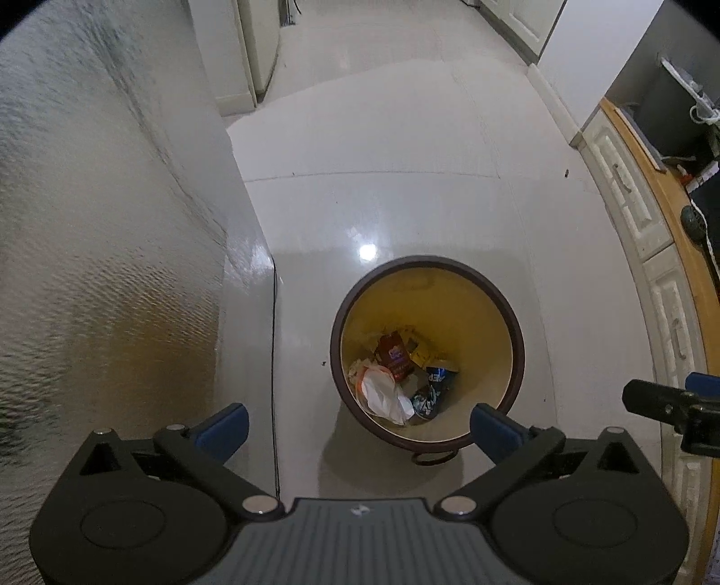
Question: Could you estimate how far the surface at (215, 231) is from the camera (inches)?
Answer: Roughly 10.9 inches from the viewpoint.

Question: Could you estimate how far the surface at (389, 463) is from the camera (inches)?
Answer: Roughly 23.4 inches from the viewpoint.

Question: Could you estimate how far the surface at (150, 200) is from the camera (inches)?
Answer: Roughly 6.5 inches from the viewpoint.

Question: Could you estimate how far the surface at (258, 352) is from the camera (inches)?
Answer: Roughly 18.6 inches from the viewpoint.

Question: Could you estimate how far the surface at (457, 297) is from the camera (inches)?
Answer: Roughly 18.7 inches from the viewpoint.

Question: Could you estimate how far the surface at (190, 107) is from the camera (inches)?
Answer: Roughly 8.0 inches from the viewpoint.

